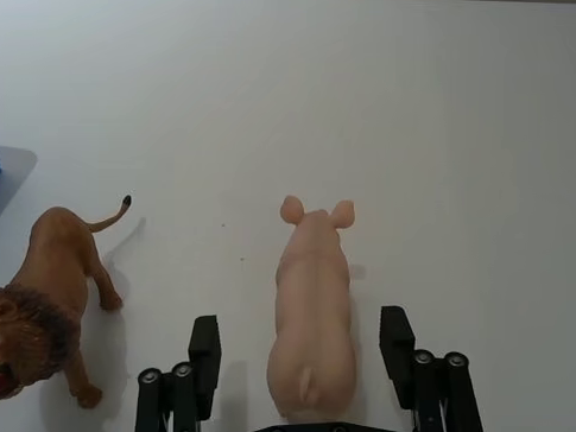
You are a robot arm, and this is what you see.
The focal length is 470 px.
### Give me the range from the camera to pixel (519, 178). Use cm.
Approximately 27 cm.

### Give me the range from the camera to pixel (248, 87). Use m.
The camera is 0.33 m from pixel (248, 87).

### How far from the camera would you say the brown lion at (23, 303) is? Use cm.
Around 15 cm.

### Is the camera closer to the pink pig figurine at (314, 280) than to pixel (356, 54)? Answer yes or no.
Yes.

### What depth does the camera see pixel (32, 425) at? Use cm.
The depth is 18 cm.

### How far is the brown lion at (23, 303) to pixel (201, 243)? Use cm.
They're about 10 cm apart.

